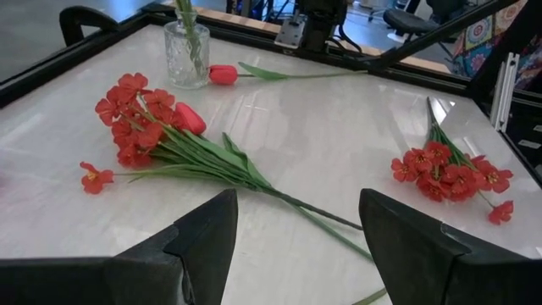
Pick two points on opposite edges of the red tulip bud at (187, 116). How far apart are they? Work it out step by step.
Real size ≈ 4.4 cm
Opposite edges: (176, 105), (203, 132)
Size in the image = √((203 − 176)² + (132 − 105)²) = 38 px
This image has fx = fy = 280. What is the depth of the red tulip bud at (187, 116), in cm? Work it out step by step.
Depth = focal length × real size ÷ size in the image = 280 × 4.4 ÷ 38 = 32.4 cm
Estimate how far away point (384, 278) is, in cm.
8.8
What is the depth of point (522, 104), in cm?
56.8
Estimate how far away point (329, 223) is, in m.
0.29
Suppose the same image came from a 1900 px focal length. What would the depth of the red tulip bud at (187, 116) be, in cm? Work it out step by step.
Depth = focal length × real size ÷ size in the image = 1900 × 4.4 ÷ 38 = 220.0 cm
